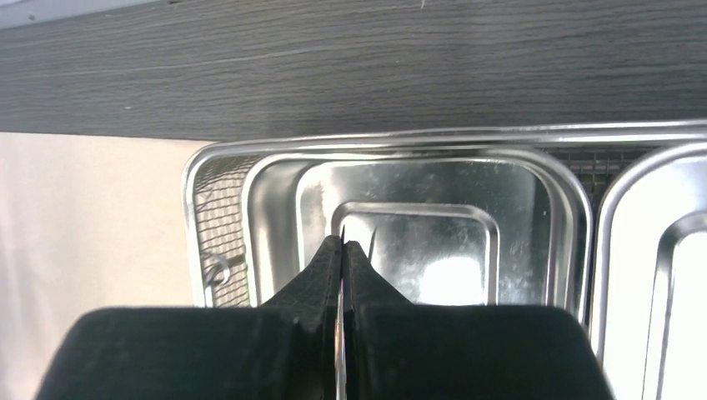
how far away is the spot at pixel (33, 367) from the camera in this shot 16.6 inches
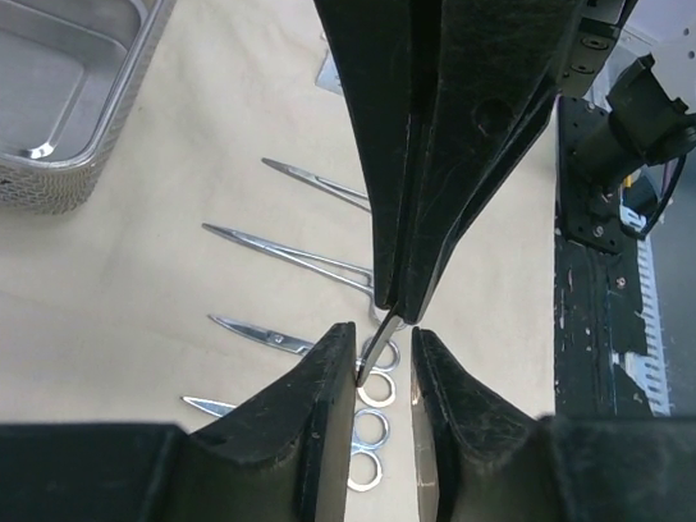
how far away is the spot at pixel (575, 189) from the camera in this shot 21.3 inches
